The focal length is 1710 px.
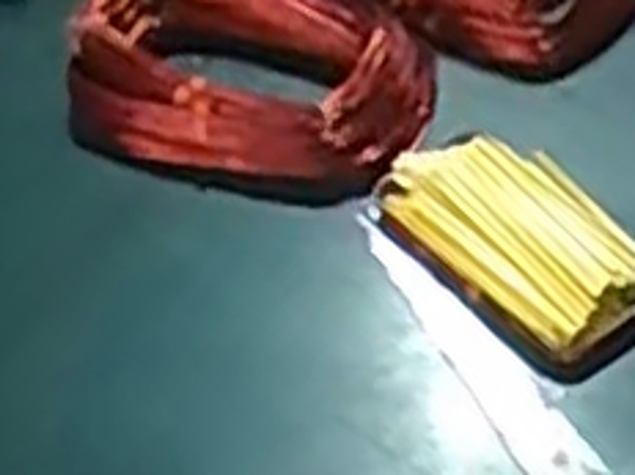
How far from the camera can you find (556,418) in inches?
30.36

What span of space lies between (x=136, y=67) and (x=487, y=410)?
0.294m

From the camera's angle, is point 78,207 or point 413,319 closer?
point 413,319

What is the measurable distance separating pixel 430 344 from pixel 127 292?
0.683 ft

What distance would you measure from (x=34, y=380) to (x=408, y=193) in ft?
0.872

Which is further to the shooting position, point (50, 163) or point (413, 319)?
point (50, 163)

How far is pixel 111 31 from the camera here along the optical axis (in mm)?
943

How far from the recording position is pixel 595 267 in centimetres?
80.9

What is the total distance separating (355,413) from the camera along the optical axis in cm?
84.3

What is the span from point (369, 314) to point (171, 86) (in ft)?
0.573

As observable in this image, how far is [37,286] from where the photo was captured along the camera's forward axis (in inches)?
38.15

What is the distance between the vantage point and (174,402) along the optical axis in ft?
3.219

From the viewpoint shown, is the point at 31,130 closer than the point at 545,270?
No

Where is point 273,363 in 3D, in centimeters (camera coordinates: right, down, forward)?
(-2.4, 6.8, 91.8)

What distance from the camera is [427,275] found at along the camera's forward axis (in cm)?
84.6

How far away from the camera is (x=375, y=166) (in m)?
0.896

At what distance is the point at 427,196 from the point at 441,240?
0.025m

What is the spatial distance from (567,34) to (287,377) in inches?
9.86

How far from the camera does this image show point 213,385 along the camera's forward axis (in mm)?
958

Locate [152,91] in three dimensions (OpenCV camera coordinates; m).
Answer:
(-0.088, -0.077, 0.917)

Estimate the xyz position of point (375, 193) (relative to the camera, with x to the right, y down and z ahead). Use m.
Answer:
(0.029, -0.022, 0.864)
